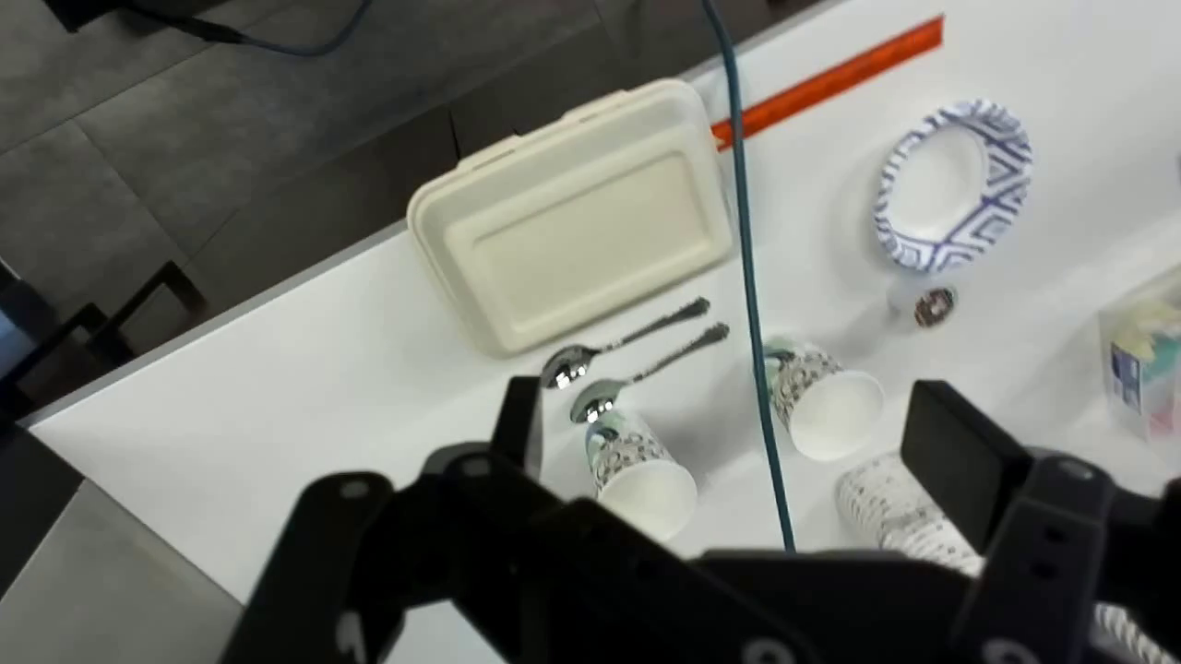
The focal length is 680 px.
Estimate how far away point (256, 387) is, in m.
0.558
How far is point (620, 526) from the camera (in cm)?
9.3
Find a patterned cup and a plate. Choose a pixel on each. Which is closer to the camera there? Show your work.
Patterned cup: pixel (646, 485), depth: about 55.5 cm
Plate: pixel (953, 187), depth: about 61.9 cm
Comparison: 55.5 < 61.9
Closer to the camera: patterned cup
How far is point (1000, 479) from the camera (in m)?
0.124
